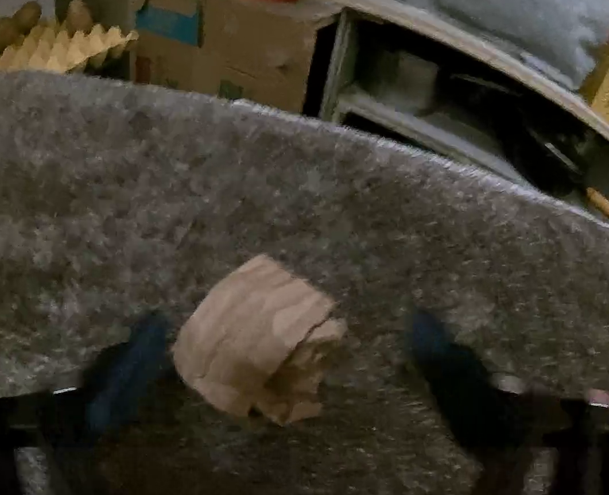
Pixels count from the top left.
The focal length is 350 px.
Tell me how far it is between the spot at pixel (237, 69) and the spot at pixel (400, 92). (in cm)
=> 32.0 centimetres
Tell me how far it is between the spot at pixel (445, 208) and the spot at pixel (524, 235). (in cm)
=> 6.7 centimetres
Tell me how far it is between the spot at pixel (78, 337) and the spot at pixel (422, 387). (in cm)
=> 14.1 centimetres
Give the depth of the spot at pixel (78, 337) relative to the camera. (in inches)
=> 4.6 inches
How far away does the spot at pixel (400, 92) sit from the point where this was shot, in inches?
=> 24.2 inches
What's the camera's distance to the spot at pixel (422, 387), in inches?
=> 5.4 inches
